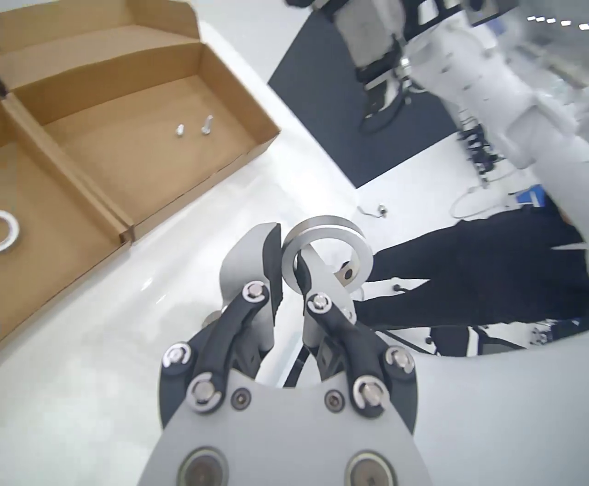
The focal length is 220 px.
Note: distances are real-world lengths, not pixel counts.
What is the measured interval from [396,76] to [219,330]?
267mm

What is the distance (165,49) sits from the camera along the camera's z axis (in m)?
0.336

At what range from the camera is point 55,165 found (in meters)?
0.220

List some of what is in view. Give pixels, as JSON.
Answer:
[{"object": "metal ring", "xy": [327, 251]}]

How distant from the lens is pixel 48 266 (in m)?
0.241

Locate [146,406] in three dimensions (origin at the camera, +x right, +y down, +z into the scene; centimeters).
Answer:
(-17.5, 19.9, 25.8)

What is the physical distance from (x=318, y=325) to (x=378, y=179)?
245.5cm

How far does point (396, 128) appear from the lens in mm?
976

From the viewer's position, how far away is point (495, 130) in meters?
0.361

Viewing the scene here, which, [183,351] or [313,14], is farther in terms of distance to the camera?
[313,14]

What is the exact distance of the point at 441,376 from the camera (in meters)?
0.299

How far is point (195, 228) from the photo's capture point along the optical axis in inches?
13.89

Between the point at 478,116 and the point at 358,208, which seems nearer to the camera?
the point at 478,116

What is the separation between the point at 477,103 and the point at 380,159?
83.8cm

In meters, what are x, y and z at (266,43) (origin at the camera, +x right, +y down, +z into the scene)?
(-0.183, -1.785, 1.844)

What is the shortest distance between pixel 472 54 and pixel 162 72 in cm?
48.4

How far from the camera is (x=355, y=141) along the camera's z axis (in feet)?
3.673

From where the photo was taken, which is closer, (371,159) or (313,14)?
(313,14)
